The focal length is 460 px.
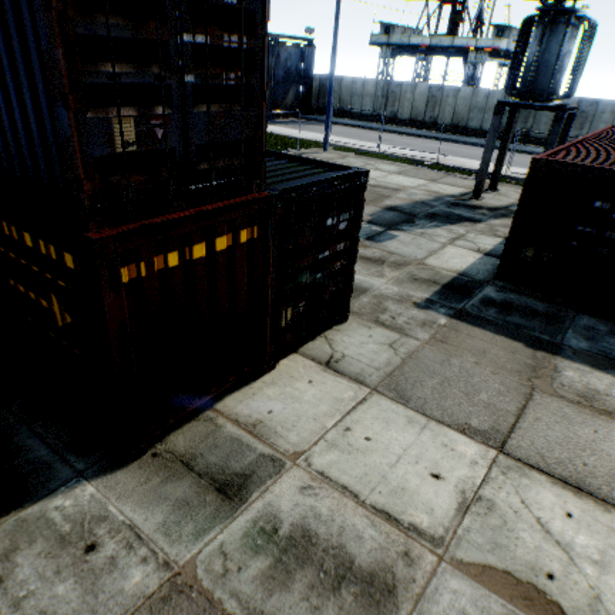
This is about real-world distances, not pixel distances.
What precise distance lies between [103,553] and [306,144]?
89.9 feet

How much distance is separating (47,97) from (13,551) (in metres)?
4.54

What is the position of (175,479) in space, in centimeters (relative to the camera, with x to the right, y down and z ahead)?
(-166, 216, 554)

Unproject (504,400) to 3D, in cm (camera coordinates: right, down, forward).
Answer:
(322, 155, 749)

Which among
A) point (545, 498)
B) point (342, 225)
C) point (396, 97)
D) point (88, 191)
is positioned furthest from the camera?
point (396, 97)

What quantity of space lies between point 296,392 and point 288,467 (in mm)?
1589

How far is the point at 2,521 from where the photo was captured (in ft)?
15.8

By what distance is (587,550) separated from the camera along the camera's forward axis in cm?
514

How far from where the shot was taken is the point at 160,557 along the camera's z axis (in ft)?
15.2

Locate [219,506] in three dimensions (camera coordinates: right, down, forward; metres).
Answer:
(-1.05, 2.37, 5.24)

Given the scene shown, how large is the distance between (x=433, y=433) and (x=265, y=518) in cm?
285

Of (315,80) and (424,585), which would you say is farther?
(315,80)

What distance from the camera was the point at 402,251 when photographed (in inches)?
527

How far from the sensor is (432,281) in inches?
457

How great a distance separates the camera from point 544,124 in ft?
114

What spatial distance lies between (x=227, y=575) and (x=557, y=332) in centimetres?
829

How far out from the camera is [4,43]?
14.2 ft

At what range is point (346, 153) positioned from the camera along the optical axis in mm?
27368

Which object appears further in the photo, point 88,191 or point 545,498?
point 545,498

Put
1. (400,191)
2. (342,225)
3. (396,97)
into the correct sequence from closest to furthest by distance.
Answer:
1. (342,225)
2. (400,191)
3. (396,97)

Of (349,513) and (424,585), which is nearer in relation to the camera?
(424,585)

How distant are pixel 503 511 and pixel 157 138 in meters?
5.86

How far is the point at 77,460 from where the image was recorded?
5.67 m
